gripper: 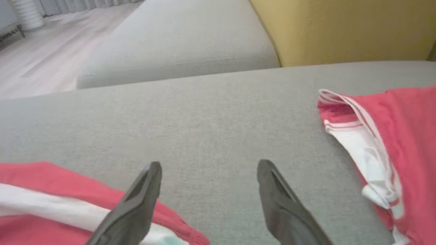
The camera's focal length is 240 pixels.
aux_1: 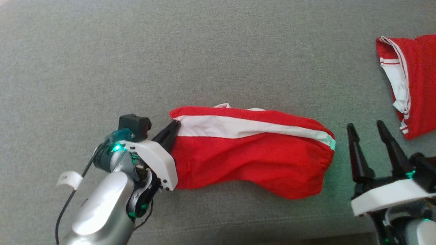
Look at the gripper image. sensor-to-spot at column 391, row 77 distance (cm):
37.7
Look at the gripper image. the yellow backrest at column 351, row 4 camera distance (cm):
48.1
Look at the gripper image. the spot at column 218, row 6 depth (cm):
94.4
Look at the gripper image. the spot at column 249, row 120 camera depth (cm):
30.0
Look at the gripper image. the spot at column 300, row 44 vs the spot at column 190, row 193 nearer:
spot at column 190, row 193
